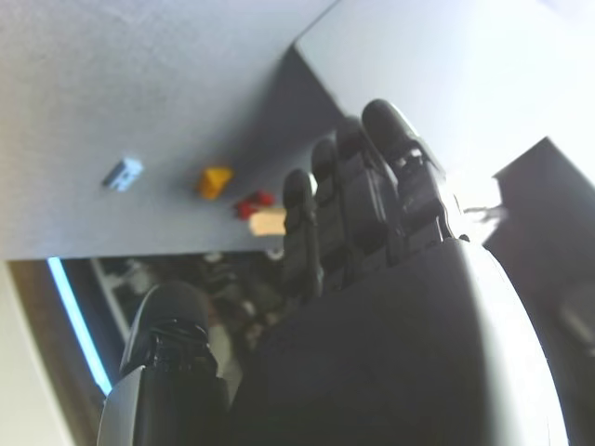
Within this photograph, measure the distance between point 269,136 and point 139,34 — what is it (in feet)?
0.57

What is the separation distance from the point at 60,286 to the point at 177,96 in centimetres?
48.8

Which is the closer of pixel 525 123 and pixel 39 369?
pixel 525 123

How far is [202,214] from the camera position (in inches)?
17.12

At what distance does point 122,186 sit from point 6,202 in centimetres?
8.4

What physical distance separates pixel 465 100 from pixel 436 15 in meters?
0.07

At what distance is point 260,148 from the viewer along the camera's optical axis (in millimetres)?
366

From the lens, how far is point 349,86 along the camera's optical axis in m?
0.23

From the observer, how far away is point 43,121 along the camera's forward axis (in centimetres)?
20.3

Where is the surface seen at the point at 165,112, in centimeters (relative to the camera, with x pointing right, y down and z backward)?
(-12.5, -10.2, -25.1)

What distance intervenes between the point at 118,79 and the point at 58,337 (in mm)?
478

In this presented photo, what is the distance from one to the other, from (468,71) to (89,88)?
25.3 cm

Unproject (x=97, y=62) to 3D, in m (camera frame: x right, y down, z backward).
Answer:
(-0.139, -0.110, -0.189)

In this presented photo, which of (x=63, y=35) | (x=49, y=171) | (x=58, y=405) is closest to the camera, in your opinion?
(x=63, y=35)

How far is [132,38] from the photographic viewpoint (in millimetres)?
188

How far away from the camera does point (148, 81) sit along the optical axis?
21.9cm

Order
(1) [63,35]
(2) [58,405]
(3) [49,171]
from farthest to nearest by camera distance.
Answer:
(2) [58,405] → (3) [49,171] → (1) [63,35]

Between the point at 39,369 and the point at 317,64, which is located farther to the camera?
the point at 39,369

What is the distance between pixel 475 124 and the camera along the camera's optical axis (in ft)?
0.66

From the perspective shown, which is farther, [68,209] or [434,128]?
[68,209]

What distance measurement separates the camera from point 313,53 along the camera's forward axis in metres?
0.25

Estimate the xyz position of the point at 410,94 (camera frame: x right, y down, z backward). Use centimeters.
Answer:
(6.5, -10.1, -21.6)

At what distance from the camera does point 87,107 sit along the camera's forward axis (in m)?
0.21
